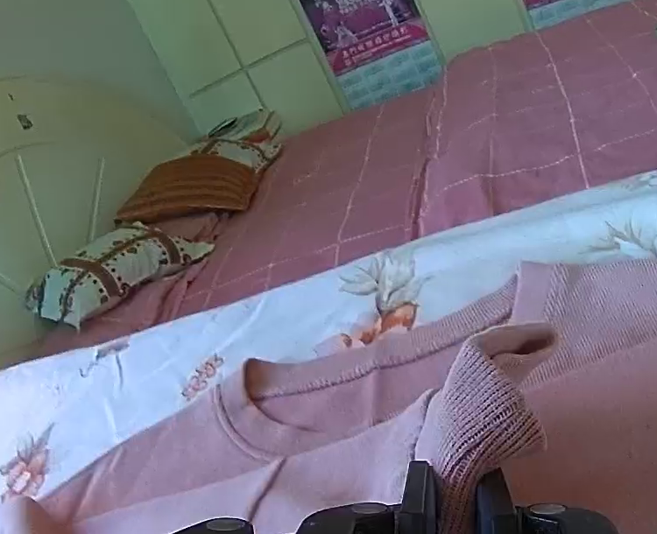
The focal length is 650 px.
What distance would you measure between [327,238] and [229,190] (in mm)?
522

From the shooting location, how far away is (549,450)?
0.758 feet

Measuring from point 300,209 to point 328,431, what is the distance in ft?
3.857

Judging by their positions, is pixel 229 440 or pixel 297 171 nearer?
pixel 229 440

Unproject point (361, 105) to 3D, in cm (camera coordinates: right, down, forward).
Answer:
(10.9, -60.1, 240.0)

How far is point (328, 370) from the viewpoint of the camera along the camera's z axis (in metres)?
0.352

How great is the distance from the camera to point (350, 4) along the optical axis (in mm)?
2219

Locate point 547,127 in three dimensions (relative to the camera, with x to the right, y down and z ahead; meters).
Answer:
(0.378, -0.252, 1.096)

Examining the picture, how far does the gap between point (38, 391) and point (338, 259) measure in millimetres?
704

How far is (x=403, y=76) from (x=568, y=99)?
121.9 cm

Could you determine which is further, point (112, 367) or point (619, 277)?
point (112, 367)

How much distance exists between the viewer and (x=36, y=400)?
0.513 meters

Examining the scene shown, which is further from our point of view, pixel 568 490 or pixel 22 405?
pixel 22 405

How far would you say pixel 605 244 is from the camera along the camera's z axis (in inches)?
12.70

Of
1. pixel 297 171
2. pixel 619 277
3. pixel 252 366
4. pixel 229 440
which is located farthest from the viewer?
pixel 297 171

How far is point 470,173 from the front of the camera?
1072 millimetres

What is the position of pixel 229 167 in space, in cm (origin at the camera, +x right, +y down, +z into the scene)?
(-27.2, -26.7, 174.8)

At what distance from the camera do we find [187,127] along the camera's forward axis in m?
2.470

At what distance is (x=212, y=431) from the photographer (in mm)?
355

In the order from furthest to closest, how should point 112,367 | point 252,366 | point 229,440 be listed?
point 112,367 → point 252,366 → point 229,440

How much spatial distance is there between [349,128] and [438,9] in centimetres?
70.0

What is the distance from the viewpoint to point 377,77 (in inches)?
92.02

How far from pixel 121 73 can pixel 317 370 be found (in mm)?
2083
